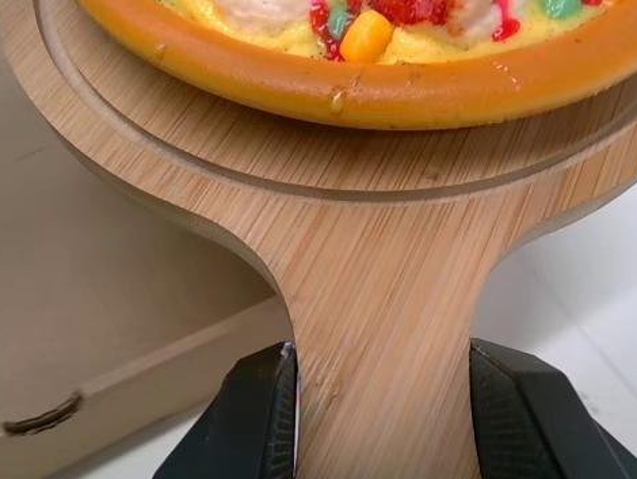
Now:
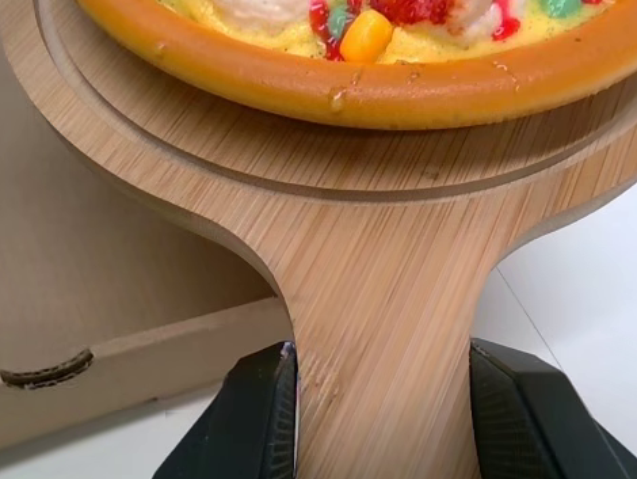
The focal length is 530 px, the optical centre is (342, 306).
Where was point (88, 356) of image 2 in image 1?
[79, 396]
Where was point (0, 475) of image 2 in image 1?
out of view
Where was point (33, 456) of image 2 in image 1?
out of view
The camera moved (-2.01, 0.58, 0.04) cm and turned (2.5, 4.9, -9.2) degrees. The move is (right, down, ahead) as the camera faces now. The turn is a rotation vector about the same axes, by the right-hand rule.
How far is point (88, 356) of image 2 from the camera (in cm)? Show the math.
Match in image 1: (79, 396)
Lens distortion: small
Without the rotation = (79, 396) rotated by (-2.5, -4.9, 9.2) degrees = (4, 375)
Shift in x = 4 - 88 = -84 px
Pixels from centre = 4 - 342 = -338 px
Depth = (focal length * move right - pixels from centre * move ahead) / shift = (530 * (-2.01) - (-338) * 0.04) / (-84) = (-1065.3 - (-13.52)) / (-84) = -1051.78 / (-84) = 12.5 cm
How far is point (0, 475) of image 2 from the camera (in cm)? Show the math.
Match in image 1: out of view, so can't triangulate
Depth ≈ 13.3 cm
